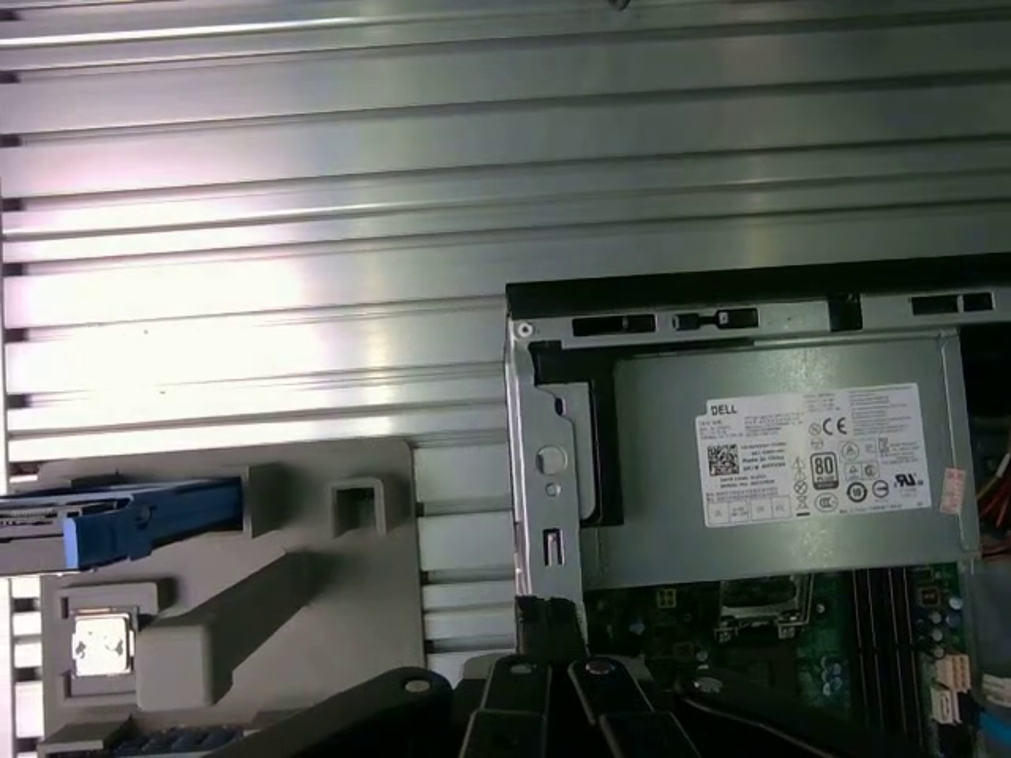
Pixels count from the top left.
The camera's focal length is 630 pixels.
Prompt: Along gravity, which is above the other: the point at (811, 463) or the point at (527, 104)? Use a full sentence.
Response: The one that's higher is the point at (811, 463).

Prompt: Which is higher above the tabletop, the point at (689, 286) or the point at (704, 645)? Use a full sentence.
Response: Of the point at (689, 286) and the point at (704, 645), the point at (689, 286) is higher.

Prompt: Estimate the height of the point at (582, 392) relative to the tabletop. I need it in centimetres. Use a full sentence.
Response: Relative to the tabletop, the height of the point at (582, 392) is 17.0 centimeters.

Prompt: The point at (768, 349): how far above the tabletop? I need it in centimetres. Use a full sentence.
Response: Relative to the tabletop, the height of the point at (768, 349) is 15.8 centimeters.

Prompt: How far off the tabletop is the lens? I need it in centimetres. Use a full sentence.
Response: The lens's height over the tabletop is 36.7 centimeters.

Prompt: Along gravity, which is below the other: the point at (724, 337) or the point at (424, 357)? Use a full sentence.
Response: The one that's lower is the point at (424, 357).

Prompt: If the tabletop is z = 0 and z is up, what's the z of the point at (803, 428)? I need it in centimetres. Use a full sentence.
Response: Relative to the tabletop, the height of the point at (803, 428) is 15.7 centimeters.

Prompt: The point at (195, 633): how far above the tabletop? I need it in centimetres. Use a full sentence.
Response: The point at (195, 633) is 14.4 centimeters above the tabletop.

